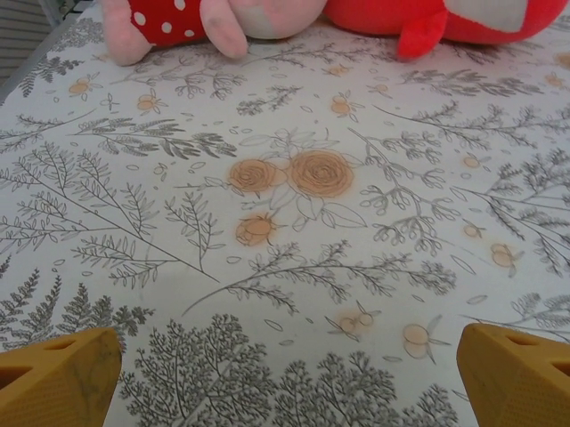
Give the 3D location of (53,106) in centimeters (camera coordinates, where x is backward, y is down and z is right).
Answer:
(-24.9, -7.7, -16.3)

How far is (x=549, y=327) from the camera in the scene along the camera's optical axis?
6.30 inches

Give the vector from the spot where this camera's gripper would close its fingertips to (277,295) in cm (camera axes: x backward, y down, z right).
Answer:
(-7.4, 0.4, -0.4)

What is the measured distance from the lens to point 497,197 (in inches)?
8.07

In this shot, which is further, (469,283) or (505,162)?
(505,162)

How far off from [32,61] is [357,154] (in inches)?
11.46

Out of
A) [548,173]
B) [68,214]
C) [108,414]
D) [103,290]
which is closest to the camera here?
[108,414]

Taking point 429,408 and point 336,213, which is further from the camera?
point 336,213

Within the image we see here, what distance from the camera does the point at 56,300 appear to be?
16.4 cm

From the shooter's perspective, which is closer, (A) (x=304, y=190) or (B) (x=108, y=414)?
(B) (x=108, y=414)

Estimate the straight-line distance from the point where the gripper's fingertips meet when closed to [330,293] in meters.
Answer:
0.08

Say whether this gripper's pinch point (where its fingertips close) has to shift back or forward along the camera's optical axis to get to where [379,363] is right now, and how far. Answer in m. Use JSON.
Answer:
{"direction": "forward", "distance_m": 0.056}

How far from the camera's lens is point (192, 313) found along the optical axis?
162mm

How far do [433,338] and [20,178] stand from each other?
0.800ft

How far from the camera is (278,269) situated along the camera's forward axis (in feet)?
0.57

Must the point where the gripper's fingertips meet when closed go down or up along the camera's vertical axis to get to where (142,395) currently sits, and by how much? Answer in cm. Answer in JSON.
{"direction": "down", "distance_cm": 3.9}

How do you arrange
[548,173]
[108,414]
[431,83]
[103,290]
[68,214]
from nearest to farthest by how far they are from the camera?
[108,414] < [103,290] < [68,214] < [548,173] < [431,83]

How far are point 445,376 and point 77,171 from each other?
0.742 ft

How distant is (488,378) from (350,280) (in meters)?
0.09

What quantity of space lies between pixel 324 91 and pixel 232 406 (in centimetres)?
21.6

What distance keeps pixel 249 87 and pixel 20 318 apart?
0.20 m

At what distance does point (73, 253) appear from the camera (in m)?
0.18

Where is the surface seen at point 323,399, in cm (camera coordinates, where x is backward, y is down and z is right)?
(-14.1, 7.6, 1.7)

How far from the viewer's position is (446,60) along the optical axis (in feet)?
0.96

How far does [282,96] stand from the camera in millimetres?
259

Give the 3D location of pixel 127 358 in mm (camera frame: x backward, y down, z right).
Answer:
(-149, 62, -66)

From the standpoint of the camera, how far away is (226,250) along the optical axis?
0.18 metres
